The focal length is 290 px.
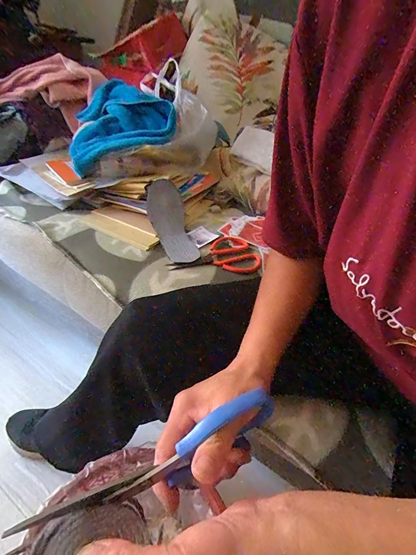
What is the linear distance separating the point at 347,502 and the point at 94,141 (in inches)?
29.68

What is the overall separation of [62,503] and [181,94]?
0.848 meters

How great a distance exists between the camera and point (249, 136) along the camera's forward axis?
77.8 cm

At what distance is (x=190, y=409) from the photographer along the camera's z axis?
23.5 centimetres

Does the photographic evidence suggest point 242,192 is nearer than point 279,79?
Yes

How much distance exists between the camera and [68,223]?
1.983 feet

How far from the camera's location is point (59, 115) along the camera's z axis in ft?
2.771

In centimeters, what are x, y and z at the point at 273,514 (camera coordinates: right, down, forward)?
(3.8, 13.6, 16.4)

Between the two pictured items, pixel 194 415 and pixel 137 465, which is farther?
pixel 137 465

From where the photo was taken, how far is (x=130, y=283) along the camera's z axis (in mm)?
482

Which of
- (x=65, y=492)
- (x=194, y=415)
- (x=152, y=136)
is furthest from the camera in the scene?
(x=152, y=136)

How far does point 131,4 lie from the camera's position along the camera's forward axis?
112.6 cm

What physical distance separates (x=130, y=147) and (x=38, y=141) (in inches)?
17.43

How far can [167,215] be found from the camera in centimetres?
63.3

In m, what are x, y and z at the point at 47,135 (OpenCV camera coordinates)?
(-0.493, -0.436, 0.876)

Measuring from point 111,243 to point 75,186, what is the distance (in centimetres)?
19.6

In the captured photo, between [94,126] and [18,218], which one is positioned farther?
[94,126]

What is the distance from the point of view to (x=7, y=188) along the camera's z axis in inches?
26.76

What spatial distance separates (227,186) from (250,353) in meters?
0.555

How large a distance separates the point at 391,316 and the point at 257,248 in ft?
1.259

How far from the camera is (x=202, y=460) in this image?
18.7 centimetres

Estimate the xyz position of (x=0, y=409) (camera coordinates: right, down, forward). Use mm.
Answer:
(-518, 330, 711)

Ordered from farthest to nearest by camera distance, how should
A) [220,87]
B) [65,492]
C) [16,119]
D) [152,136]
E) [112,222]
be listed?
[220,87] > [16,119] > [152,136] > [112,222] > [65,492]
